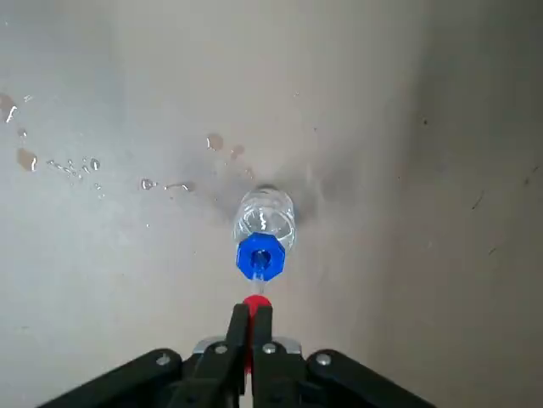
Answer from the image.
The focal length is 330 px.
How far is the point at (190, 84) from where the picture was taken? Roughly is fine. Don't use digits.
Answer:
Twelve inches
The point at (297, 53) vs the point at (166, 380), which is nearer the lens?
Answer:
The point at (166, 380)
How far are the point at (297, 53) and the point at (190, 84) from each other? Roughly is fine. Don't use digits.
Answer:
Four inches
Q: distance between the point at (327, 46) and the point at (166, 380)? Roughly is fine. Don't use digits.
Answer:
Eleven inches
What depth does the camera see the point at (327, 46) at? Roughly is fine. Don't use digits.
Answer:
Eleven inches
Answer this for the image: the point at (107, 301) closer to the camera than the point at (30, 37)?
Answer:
No
